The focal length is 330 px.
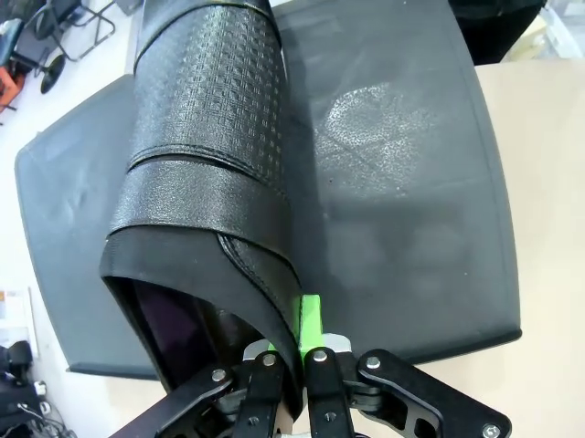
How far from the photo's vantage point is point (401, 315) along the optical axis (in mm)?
198

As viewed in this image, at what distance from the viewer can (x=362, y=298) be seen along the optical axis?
0.203m

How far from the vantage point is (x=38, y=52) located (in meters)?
2.120

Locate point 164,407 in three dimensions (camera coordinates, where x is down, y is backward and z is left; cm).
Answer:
(5.5, -8.3, 3.9)

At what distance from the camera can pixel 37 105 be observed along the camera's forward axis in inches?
87.08

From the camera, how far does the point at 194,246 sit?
99mm

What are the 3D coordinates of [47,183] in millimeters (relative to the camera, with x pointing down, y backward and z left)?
(-40, -264, 245)

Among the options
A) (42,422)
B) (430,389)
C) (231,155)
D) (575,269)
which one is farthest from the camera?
(42,422)

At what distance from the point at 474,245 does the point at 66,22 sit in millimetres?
3720

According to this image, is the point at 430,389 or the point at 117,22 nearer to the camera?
the point at 430,389

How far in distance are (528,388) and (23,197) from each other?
0.539 metres

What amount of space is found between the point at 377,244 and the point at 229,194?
0.115 metres

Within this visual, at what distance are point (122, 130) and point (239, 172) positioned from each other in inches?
6.74

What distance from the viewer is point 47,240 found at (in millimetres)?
274

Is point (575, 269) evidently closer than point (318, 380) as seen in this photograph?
No

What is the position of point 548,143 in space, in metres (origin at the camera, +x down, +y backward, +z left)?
(-0.073, -0.233, -0.231)

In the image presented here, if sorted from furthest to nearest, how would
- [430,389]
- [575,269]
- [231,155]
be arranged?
1. [575,269]
2. [231,155]
3. [430,389]

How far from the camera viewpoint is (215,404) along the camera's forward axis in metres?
0.093

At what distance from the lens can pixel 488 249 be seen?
17.9 centimetres

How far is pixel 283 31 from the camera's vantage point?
0.191 meters

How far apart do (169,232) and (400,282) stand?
146mm

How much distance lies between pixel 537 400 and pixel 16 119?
12.610 ft
